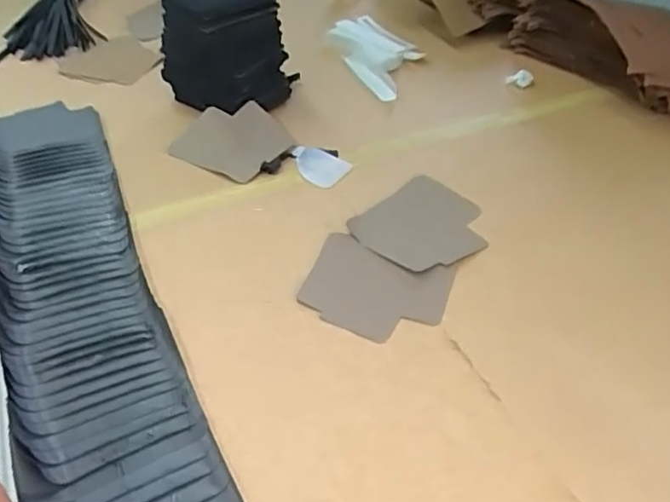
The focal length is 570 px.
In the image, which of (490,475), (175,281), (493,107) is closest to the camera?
(490,475)

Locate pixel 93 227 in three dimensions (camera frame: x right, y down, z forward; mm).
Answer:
(-327, -31, 778)

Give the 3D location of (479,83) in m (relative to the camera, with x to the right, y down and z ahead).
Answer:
(0.262, -0.304, 1.039)

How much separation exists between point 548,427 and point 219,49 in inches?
28.45

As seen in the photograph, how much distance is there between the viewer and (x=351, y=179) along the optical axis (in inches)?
33.05

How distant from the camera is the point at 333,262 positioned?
0.722 m

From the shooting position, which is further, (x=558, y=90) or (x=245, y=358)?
(x=558, y=90)

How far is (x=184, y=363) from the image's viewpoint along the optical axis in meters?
0.616

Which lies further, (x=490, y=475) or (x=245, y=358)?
(x=245, y=358)

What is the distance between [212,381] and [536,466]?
0.332 meters

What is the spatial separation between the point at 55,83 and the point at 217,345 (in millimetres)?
813

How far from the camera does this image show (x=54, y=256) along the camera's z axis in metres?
0.741

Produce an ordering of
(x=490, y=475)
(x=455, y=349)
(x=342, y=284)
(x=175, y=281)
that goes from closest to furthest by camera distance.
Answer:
(x=490, y=475)
(x=455, y=349)
(x=342, y=284)
(x=175, y=281)

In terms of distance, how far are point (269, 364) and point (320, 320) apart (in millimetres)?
85

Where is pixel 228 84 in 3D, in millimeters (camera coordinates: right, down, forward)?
(-177, -274, 948)

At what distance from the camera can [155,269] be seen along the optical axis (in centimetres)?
78.3

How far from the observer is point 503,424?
563 mm

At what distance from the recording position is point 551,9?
3.244ft

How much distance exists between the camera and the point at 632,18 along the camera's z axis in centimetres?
93.4

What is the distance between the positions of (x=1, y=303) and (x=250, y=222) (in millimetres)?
317

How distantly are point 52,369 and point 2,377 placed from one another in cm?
4.6

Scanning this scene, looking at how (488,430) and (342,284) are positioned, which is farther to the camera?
(342,284)

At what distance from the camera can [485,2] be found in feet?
3.638
